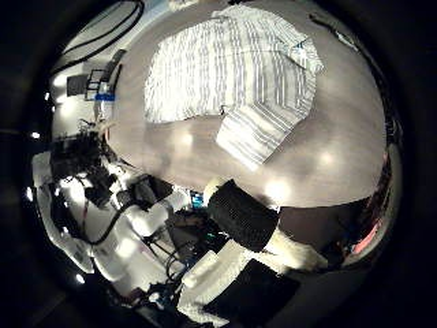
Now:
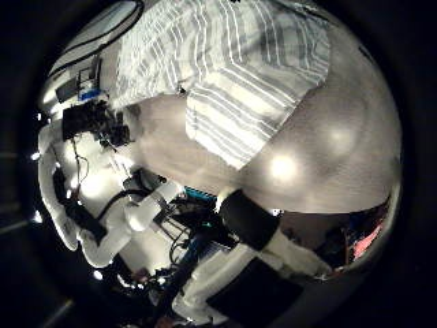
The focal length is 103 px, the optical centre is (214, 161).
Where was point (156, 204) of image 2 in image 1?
[164, 210]
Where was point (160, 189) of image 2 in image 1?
[169, 197]
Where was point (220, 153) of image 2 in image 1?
[240, 158]
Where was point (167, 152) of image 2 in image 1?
[189, 160]
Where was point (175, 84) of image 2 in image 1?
[216, 107]
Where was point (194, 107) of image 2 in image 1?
[226, 125]
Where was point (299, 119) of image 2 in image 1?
[292, 137]
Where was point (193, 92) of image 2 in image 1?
[228, 115]
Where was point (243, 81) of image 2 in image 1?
[260, 113]
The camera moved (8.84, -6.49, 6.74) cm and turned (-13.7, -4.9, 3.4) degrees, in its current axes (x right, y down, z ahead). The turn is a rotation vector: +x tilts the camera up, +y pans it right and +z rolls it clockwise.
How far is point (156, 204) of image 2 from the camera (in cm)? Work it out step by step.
Same point in image 1: (164, 210)
Lens distortion: too large to triangulate
Depth ≈ 42.9 cm
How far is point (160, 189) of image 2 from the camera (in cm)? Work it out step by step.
Same point in image 1: (169, 197)
Lens distortion: too large to triangulate
Depth ≈ 48.8 cm
